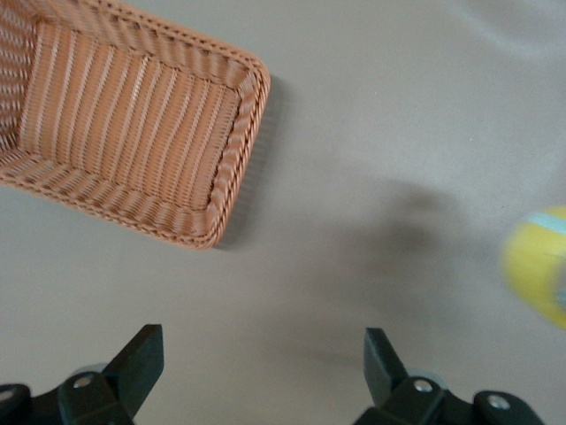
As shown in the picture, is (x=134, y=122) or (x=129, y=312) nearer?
(x=134, y=122)

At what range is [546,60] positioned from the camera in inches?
18.25

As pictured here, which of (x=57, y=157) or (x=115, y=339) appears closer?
(x=57, y=157)

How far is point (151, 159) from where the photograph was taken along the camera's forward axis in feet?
1.527

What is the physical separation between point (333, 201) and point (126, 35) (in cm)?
33.9

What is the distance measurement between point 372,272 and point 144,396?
413mm

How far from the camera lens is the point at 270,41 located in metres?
0.451

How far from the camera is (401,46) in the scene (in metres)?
0.456

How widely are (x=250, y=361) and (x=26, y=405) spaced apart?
447 mm

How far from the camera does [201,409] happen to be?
0.528m

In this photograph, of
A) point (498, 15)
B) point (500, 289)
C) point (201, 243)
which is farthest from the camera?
point (500, 289)

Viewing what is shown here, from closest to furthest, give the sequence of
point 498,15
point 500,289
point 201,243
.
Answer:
point 201,243, point 498,15, point 500,289

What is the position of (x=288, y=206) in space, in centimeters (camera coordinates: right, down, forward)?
(0.4, -1.4, 48.5)

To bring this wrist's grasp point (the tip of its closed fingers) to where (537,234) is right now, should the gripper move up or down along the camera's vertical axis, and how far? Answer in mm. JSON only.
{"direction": "up", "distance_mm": 46}

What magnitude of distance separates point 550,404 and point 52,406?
2.292 ft

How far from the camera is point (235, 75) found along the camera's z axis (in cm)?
42.3

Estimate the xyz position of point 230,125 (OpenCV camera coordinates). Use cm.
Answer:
(-7.4, -12.2, 45.8)

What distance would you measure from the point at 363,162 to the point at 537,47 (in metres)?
0.278

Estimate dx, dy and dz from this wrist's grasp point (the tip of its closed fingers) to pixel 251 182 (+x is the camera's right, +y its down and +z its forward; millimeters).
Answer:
(-37, -109, 315)

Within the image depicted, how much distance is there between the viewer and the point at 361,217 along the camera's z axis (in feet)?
1.608

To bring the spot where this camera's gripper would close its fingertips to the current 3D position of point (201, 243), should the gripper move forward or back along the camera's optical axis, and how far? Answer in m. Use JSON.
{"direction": "forward", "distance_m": 0.262}

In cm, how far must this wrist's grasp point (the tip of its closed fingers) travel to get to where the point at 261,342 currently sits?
37.4

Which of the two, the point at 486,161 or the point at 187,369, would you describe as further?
the point at 187,369

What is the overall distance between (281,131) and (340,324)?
0.969 feet

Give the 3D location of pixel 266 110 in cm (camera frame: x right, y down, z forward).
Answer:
(-2.6, -14.4, 46.4)

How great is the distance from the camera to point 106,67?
445 mm

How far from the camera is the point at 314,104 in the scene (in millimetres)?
465
